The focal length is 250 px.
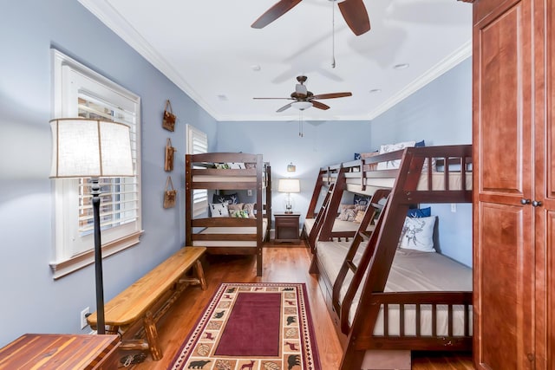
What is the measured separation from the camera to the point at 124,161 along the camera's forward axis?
55.5 inches

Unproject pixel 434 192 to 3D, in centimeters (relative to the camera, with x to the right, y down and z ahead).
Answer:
(106, 5, 170)

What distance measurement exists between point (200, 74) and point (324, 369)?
11.0ft

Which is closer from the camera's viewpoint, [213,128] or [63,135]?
[63,135]

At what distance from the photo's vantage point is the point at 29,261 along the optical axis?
4.61 ft

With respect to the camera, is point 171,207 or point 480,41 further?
point 171,207

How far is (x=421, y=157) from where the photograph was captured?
1694 millimetres

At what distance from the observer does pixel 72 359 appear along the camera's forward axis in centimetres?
107

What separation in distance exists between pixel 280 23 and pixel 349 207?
3519 millimetres

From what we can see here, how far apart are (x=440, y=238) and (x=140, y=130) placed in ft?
11.5

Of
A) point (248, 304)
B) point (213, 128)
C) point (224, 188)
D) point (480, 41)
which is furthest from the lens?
point (213, 128)

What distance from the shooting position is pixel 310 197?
17.8 feet

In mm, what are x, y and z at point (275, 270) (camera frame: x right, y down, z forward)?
(-31, 1233, 3623)

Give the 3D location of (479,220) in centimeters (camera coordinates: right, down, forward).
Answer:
(113, 20, 141)

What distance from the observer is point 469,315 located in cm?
173

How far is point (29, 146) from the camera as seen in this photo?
1.39 meters

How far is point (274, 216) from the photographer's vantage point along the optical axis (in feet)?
16.6

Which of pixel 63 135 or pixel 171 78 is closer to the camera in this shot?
pixel 63 135

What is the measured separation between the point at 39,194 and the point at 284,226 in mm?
3964

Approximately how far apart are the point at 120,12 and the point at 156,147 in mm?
1229

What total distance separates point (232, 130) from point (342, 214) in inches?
113

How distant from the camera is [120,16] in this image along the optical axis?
203cm

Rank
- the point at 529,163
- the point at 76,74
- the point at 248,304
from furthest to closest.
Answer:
the point at 248,304 → the point at 76,74 → the point at 529,163
